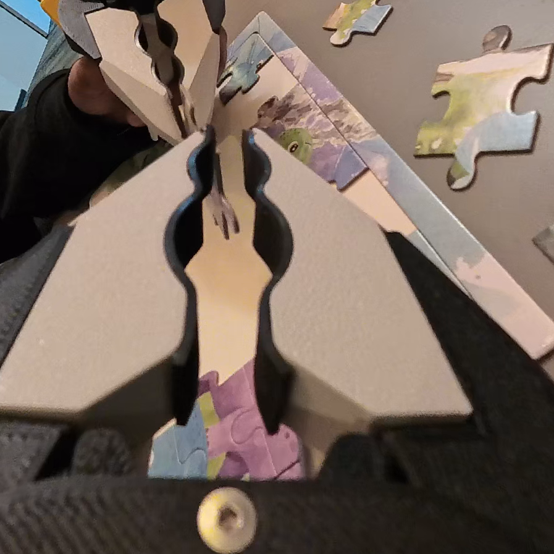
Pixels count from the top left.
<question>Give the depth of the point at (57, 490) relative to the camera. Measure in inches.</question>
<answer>2.2 inches</answer>
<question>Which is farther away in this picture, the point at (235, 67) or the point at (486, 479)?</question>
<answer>The point at (235, 67)</answer>
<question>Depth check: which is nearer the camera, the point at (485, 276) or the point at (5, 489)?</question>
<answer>The point at (5, 489)</answer>
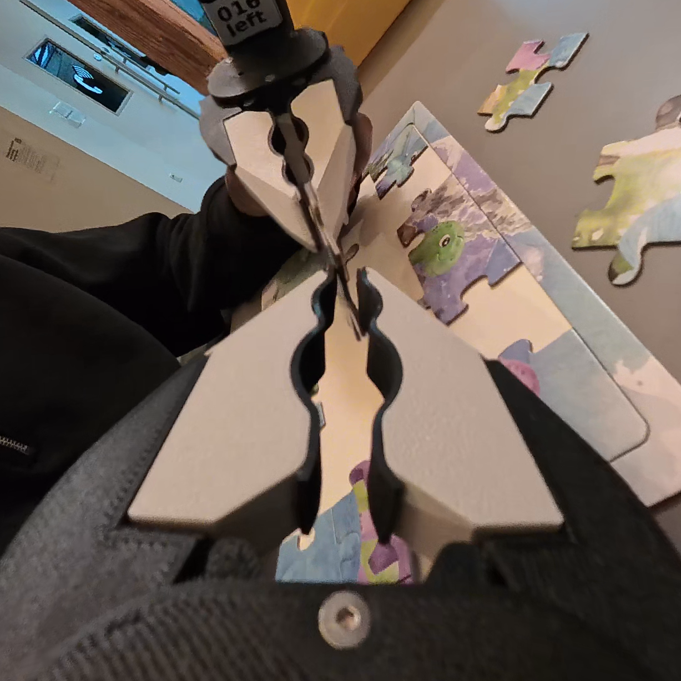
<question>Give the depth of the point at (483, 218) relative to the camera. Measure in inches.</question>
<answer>8.6 inches</answer>
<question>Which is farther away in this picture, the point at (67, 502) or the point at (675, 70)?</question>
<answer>The point at (675, 70)</answer>
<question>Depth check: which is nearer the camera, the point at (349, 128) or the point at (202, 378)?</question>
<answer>The point at (202, 378)</answer>
